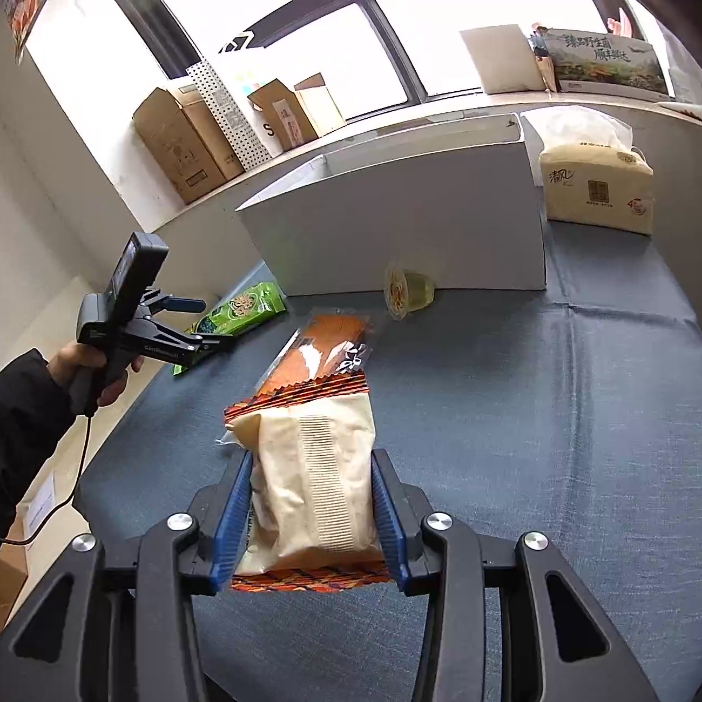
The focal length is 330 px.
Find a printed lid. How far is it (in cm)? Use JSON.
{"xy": [397, 290], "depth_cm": 25.3}
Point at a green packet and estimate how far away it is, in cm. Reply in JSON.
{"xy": [237, 314], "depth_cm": 37.7}
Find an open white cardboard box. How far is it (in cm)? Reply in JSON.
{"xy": [421, 238], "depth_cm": 24.0}
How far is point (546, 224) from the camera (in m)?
0.262
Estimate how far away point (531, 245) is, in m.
0.190
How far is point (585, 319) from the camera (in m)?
0.171
